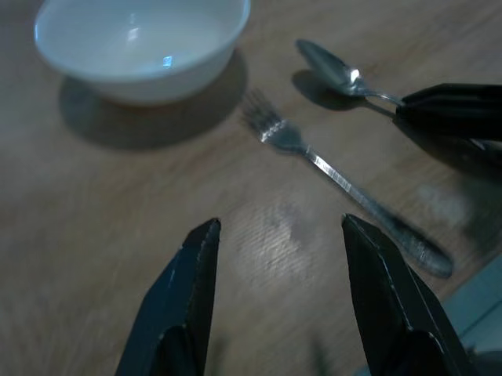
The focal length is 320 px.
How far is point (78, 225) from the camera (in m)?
0.20
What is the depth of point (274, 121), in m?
0.24
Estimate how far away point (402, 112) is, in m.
0.24
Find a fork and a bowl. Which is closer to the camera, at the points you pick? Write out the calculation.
Fork: at (274, 131), depth ≈ 23.5 cm
Bowl: at (142, 51), depth ≈ 26.3 cm
Depths: 23.5 < 26.3
Closer to the camera: fork
